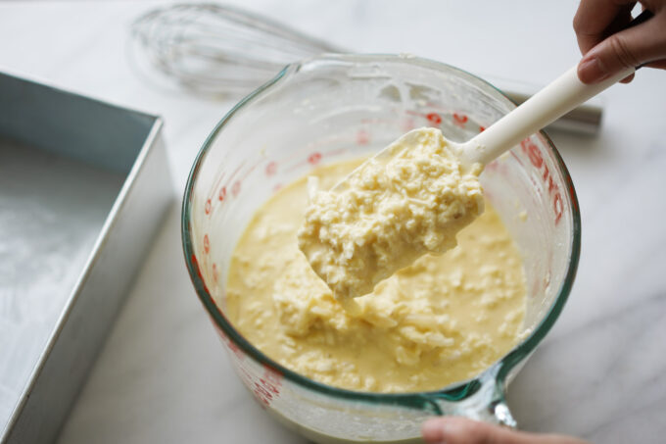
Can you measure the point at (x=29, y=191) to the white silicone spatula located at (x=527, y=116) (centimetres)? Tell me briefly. Just about 30.6 cm.
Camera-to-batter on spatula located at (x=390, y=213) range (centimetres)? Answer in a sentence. That's 42.8 cm.
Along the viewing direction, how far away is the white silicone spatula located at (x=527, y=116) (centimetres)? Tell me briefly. Roughly 42.5 cm from the viewpoint.
